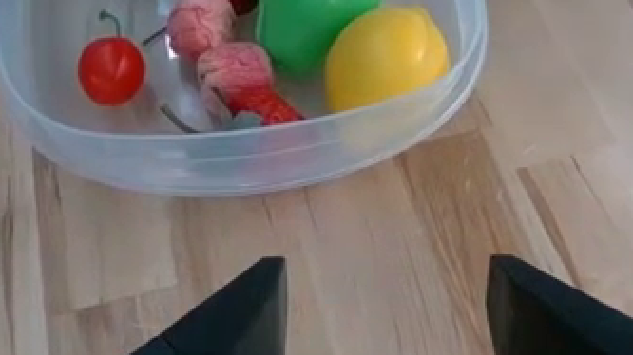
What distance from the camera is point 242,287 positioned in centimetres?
9.2

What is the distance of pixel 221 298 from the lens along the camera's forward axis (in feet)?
0.288

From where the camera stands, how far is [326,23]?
0.230 m

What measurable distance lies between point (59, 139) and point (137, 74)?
0.193 ft

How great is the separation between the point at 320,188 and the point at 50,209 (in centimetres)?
9.8

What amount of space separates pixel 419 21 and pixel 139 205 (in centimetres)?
12.0

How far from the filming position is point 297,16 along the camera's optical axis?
0.228m

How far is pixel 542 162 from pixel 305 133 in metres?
0.104

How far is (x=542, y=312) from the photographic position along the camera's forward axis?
82mm

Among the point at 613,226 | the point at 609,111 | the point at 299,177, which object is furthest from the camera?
the point at 609,111

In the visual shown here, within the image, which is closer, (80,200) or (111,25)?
(80,200)

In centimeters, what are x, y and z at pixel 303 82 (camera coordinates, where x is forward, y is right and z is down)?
(24.7, -0.5, -3.8)

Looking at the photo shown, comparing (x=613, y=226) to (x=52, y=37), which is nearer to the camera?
(x=613, y=226)

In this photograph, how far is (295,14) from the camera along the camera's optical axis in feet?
0.747

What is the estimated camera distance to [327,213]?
8.91 inches

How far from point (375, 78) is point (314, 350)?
0.306 feet

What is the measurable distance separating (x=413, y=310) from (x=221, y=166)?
3.17 inches

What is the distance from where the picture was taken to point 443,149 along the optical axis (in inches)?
9.48

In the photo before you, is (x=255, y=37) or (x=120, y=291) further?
(x=255, y=37)

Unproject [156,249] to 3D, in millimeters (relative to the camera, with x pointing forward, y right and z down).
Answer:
(218, -56, 25)

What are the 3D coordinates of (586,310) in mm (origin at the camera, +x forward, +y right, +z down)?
(81, 36, 18)

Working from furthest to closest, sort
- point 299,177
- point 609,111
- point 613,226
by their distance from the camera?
point 609,111, point 613,226, point 299,177

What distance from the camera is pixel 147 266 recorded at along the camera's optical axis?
8.48 inches
